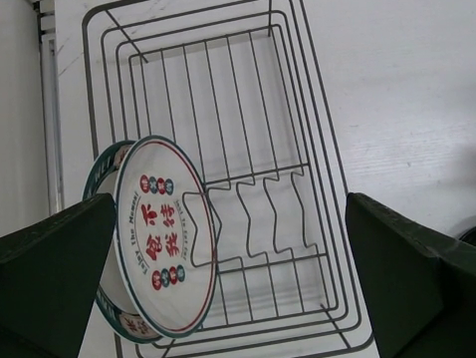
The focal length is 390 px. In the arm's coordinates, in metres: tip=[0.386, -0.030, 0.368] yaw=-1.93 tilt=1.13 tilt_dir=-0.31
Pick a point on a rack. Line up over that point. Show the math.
Rack: at (206, 64)
Spot straight below the gripper: (263, 236)
Gap right in the image ≈ -0.073 m
Gap up in the image ≈ 0.232 m
Image right, in the arm's axes = (cos(yaw), sin(yaw)) = (cos(-1.93), sin(-1.93)) = (-0.352, -0.936)
Image up, in the arm's axes = (-sin(yaw), cos(yaw)) = (0.936, -0.352)
Move = gap right × image right + gap up × image up = -0.073 × (-0.352, -0.936) + 0.232 × (0.936, -0.352) = (0.243, -0.013) m
Goal = tip + move = (0.386, -0.030) + (0.243, -0.013) = (0.629, -0.043) m
Distance to move = √(0.243² + (-0.013)²) = 0.243 m
Already lined up (within 0.02 m)? 0.243 ≥ 0.02, so no
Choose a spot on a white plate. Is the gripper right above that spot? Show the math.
White plate: at (162, 202)
Spot straight below the gripper: (263, 236)
Gap right in the image ≈ -0.102 m
Gap up in the image ≈ 0.033 m
Image right, in the arm's axes = (cos(yaw), sin(yaw)) = (cos(-1.93), sin(-1.93)) = (-0.352, -0.936)
Image up, in the arm's axes = (-sin(yaw), cos(yaw)) = (0.936, -0.352)
Move = gap right × image right + gap up × image up = -0.102 × (-0.352, -0.936) + 0.033 × (0.936, -0.352) = (0.067, 0.084) m
Goal = tip + move = (0.386, -0.030) + (0.067, 0.084) = (0.453, 0.054) m
Distance to move = √(0.067² + 0.084²) = 0.107 m
Lined up (within 0.02 m)? 0.107 ≥ 0.02, so no
